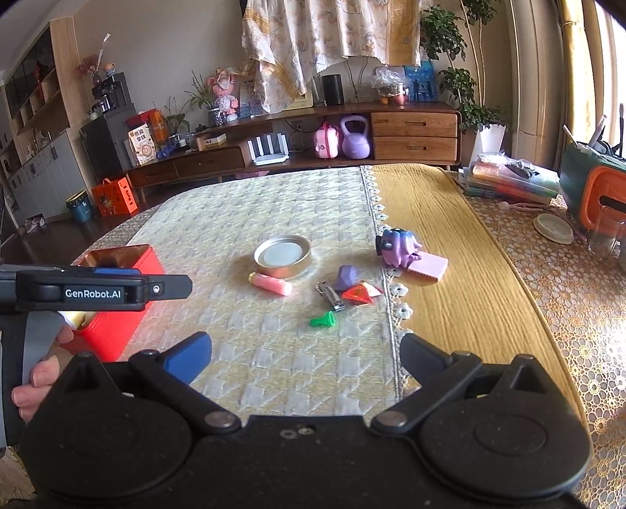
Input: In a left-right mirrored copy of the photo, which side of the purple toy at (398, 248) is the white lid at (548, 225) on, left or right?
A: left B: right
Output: A
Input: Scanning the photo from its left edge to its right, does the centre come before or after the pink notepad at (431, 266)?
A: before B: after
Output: A
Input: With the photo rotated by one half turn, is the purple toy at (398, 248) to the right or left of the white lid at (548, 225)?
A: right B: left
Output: A
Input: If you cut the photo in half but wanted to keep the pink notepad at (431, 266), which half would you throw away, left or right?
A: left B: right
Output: A
